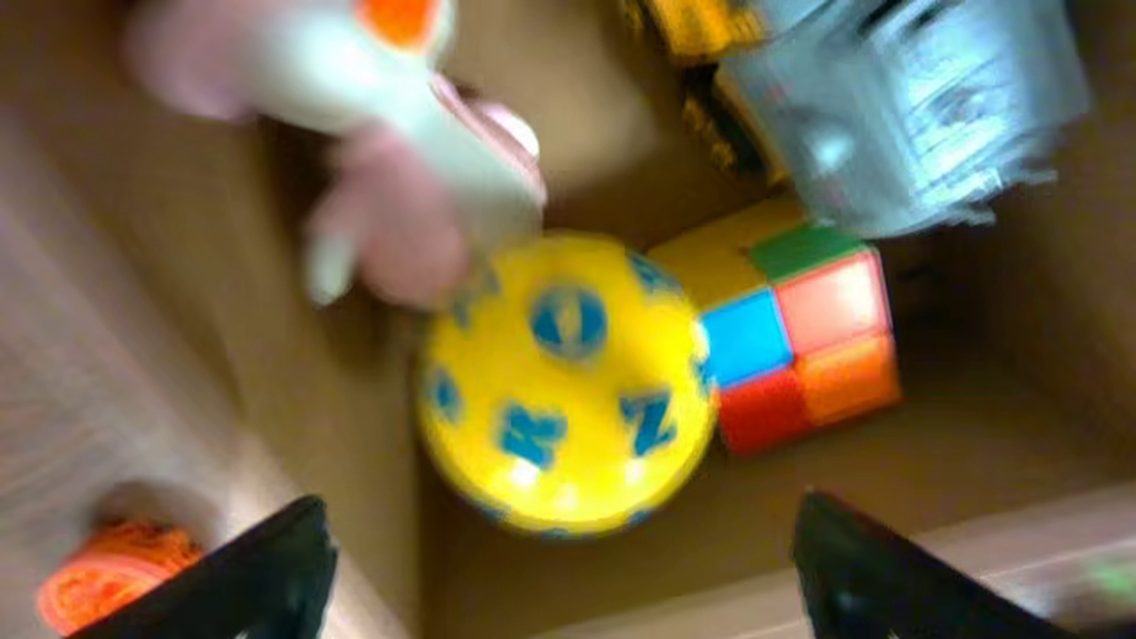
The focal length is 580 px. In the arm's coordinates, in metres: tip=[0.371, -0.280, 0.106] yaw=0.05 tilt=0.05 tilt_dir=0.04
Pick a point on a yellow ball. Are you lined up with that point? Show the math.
Yellow ball: at (565, 405)
Going straight down, the gripper lands at: (557, 378)
Gap right in the image: about 0.002 m
Gap up in the image: about -0.006 m
Image right, in the arm's axes = (cos(yaw), sin(yaw)) = (cos(0.05), sin(0.05)) = (0.999, 0.050)
Image up, in the arm's axes = (-sin(yaw), cos(yaw)) = (-0.050, 0.999)
Move = gap right * image right + gap up * image up = 0.002 * (0.999, 0.050) + (-0.006) * (-0.050, 0.999) = (0.002, -0.006) m
New position = tip + move = (0.371, -0.280) + (0.002, -0.006) = (0.373, -0.286) m
Length of the move = sqrt(0.002^2 + (-0.006)^2) = 0.006 m
Lined up (within 0.02 m)? 0.006 < 0.02, so yes
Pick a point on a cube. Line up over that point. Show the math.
Cube: at (849, 378)
Going straight down, the gripper lands at: (557, 378)
Gap right in the image: about 0.079 m
Gap up in the image: about -0.010 m
Image right, in the arm's axes = (cos(yaw), sin(yaw)) = (cos(0.05), sin(0.05)) = (0.999, 0.050)
Image up, in the arm's axes = (-sin(yaw), cos(yaw)) = (-0.050, 0.999)
Move = gap right * image right + gap up * image up = 0.079 * (0.999, 0.050) + (-0.010) * (-0.050, 0.999) = (0.079, -0.006) m
New position = tip + move = (0.371, -0.280) + (0.079, -0.006) = (0.450, -0.286) m
Length of the move = sqrt(0.079^2 + (-0.006)^2) = 0.079 m
Lined up to begin with (within 0.02 m)? 0.079 >= 0.02, so no
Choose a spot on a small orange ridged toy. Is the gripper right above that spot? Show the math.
Small orange ridged toy: at (135, 552)
Going straight down, the gripper lands at: (557, 378)
Gap right in the image: about -0.169 m
Gap up in the image: about -0.115 m
Image right, in the arm's axes = (cos(yaw), sin(yaw)) = (cos(0.05), sin(0.05)) = (0.999, 0.050)
Image up, in the arm's axes = (-sin(yaw), cos(yaw)) = (-0.050, 0.999)
Move = gap right * image right + gap up * image up = -0.169 * (0.999, 0.050) + (-0.115) * (-0.050, 0.999) = (-0.163, -0.123) m
New position = tip + move = (0.371, -0.280) + (-0.163, -0.123) = (0.208, -0.403) m
Length of the move = sqrt((-0.163)^2 + (-0.123)^2) = 0.204 m
Lined up (within 0.02 m)? 0.204 >= 0.02, so no
